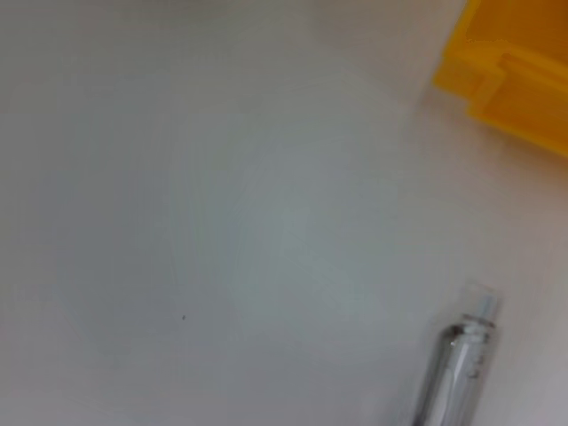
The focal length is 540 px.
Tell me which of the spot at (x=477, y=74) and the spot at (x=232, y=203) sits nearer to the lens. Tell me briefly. Closer: the spot at (x=477, y=74)
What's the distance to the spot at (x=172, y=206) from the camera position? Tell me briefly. I'd estimate 20.0 cm.
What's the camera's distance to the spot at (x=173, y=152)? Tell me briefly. Depth: 20.2 cm.
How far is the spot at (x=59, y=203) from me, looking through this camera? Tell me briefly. Maybe 20.0 cm.
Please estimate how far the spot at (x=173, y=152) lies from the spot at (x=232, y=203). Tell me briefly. The distance is about 3.0 cm.
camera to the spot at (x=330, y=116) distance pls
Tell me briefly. 20.4 cm from the camera.
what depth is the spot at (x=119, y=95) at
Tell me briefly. That's 20.5 cm.
